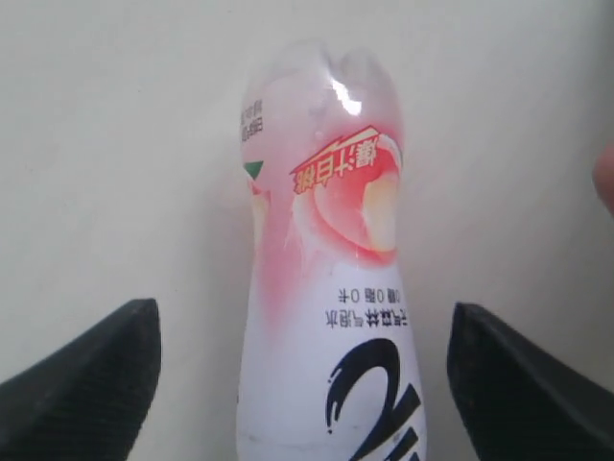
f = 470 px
Input: In the wrist camera image, what side-to-side and up-down translation aligns the tool tip with the bottle (centimeters)? Number only. Positive means right and up.
Output: (+0.6, -2.9)
Input: Find the depth of the bottle. (Unit: centimeters) Number only.
Output: 14.2
